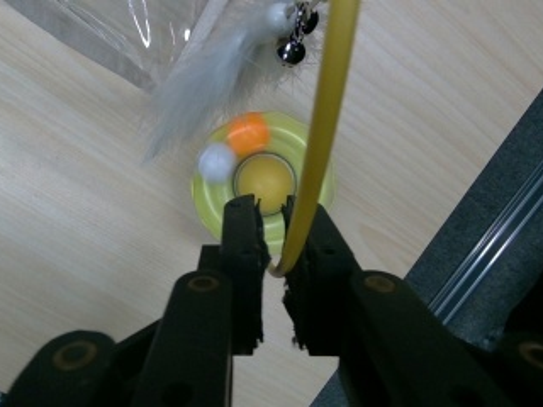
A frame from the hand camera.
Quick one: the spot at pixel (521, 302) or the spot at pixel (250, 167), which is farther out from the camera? The spot at pixel (521, 302).
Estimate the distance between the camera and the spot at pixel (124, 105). Roughly 9.5in.
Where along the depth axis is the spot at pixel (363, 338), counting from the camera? Roughly 2.6in.
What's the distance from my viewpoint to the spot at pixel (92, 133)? Roughly 9.4in.
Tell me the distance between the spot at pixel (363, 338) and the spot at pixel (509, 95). Roughly 12.1in.
